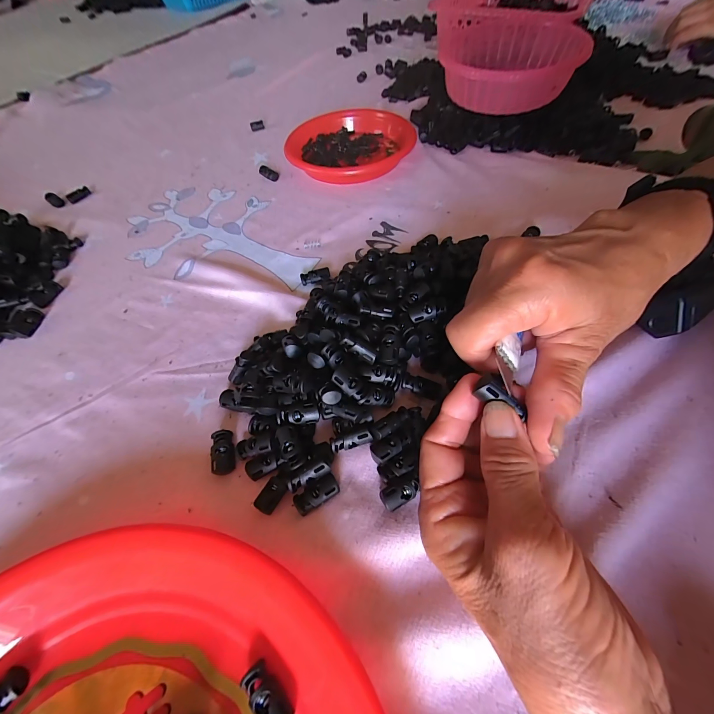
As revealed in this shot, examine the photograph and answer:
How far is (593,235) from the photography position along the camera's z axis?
0.565 ft

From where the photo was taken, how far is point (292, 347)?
0.739ft

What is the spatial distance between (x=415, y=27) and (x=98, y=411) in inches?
35.37

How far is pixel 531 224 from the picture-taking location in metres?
0.307

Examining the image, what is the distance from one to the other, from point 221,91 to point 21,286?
47.1 centimetres

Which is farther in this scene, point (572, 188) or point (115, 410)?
point (572, 188)

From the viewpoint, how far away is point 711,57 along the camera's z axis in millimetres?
477

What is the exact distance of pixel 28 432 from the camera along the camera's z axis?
0.228m

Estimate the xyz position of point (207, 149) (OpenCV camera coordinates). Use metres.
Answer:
(-0.211, -0.292, 0.438)

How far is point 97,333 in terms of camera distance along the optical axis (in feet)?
0.901

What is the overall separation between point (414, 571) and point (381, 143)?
473mm

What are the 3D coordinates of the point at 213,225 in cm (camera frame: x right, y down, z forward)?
(-16.2, -14.8, 35.0)

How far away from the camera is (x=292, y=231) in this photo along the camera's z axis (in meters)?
0.333

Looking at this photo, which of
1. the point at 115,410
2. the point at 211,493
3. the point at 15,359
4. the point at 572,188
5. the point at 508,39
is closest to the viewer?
the point at 211,493

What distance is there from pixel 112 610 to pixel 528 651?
0.198m

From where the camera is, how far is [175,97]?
1.803ft

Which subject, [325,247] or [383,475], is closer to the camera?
[383,475]

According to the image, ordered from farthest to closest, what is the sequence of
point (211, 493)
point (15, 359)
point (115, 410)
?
1. point (15, 359)
2. point (115, 410)
3. point (211, 493)

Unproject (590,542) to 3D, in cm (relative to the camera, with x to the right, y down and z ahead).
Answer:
(12.6, 10.0, 16.7)

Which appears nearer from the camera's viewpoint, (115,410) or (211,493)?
(211,493)

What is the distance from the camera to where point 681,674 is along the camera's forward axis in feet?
0.466

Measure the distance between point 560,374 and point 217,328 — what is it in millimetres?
254

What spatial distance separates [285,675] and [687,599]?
7.99 inches
